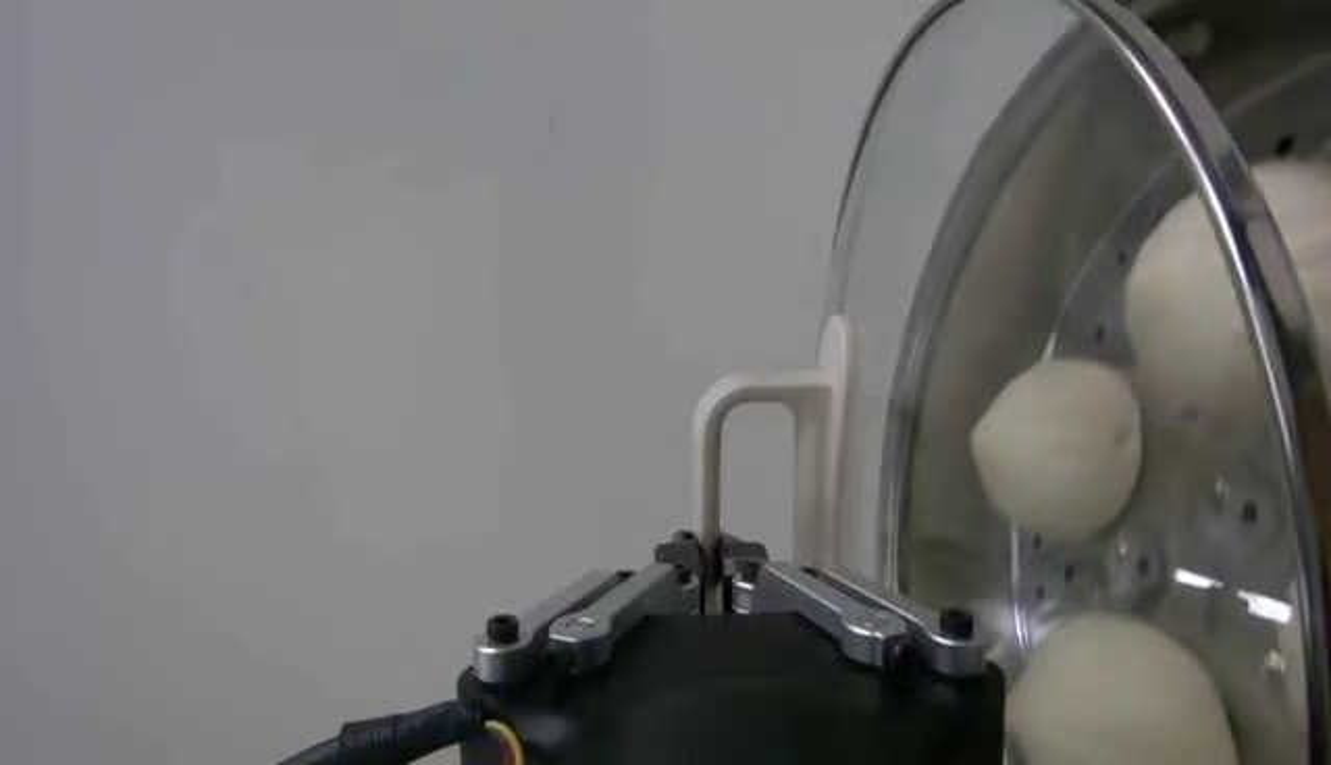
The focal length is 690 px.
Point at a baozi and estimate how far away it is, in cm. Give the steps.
Pixel: (1059, 445)
Opposite edges: (1056, 358), (1056, 539)
Size in pixels = 539 - 358 = 181 px
True size ~ 7.6 cm
Depth = focal length * true size / size in pixels = 690 * 7.6 / 181 = 29.0 cm
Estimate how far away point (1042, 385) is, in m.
0.284
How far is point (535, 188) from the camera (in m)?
0.530
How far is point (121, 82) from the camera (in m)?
0.534
